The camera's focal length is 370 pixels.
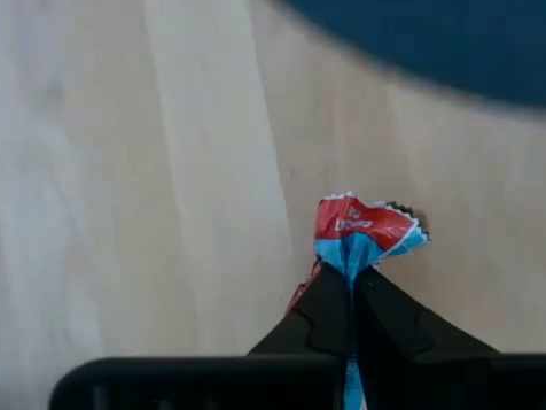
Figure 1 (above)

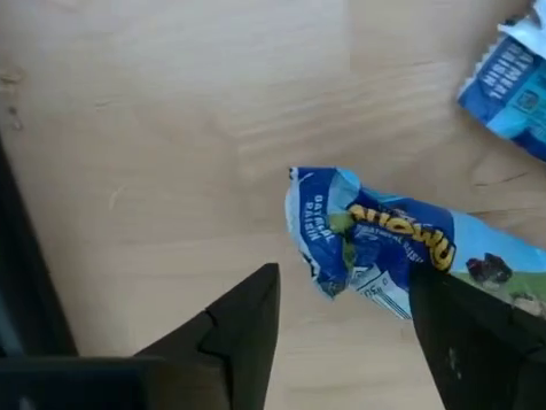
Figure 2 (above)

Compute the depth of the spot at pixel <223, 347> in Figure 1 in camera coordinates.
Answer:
14.7 cm, roughly.
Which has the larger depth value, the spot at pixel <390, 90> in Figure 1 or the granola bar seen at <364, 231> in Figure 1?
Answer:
The spot at pixel <390, 90> in Figure 1 sits farther back.
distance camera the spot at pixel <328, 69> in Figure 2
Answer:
Approximately 10.6 cm.
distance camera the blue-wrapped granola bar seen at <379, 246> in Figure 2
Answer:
Its depth is about 9.7 cm.
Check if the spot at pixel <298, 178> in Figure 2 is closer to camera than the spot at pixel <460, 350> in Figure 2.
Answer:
no
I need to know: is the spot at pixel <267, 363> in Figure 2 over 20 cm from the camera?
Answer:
no
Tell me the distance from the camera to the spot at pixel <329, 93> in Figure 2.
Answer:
I'd say 10.8 cm.
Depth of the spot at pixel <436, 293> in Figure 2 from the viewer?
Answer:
It's roughly 8.4 cm from the lens.
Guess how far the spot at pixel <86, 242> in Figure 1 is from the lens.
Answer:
16.7 cm or so.
